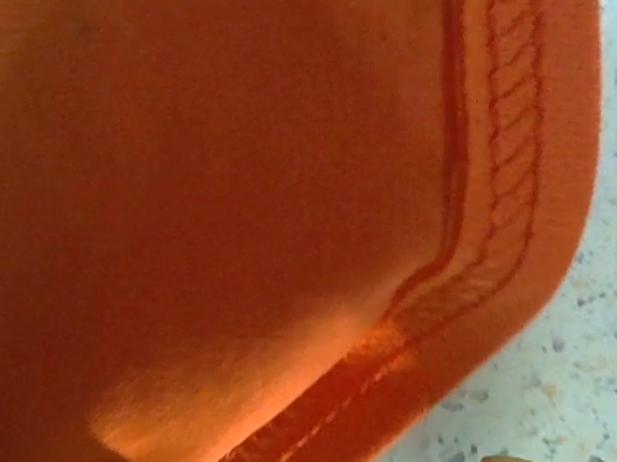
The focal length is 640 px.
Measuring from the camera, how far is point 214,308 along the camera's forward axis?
0.074 m

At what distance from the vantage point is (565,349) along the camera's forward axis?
0.093m

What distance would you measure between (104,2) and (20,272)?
0.098 ft

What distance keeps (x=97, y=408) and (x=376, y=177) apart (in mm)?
43

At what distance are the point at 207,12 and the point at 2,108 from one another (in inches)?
0.90

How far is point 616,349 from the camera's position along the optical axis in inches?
3.69

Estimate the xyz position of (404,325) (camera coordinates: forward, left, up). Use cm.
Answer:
(8.7, -1.3, -1.3)

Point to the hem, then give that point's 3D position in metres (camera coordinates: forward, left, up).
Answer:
(494, 192), at (0.081, -0.024, 0.005)

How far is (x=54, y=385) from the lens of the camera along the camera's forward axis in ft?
0.241

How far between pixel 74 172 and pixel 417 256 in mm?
42

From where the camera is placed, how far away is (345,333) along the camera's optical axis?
8.4 centimetres

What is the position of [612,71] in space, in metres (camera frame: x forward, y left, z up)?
(0.078, -0.038, 0.020)

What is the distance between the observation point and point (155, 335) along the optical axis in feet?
0.242

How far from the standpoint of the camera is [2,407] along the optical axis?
73 millimetres

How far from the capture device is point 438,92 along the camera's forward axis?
76 millimetres

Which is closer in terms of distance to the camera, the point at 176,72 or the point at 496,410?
the point at 176,72

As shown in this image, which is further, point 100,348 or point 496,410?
point 496,410
